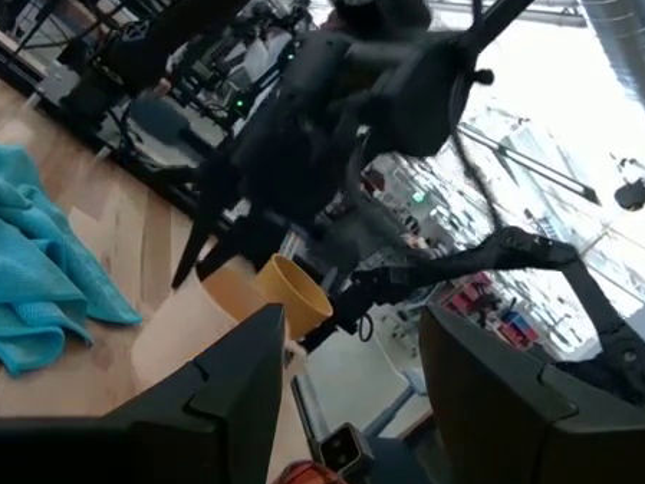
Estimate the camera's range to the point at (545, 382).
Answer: About 0.07 metres from the camera.
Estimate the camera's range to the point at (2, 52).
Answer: About 0.62 metres from the camera.
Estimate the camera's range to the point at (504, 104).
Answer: About 3.86 metres from the camera.
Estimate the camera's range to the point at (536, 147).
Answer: About 3.79 metres from the camera.
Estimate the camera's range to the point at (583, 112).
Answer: About 3.22 metres from the camera.
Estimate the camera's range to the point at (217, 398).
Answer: About 0.06 metres from the camera.
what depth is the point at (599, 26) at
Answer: 2.24 metres, roughly.
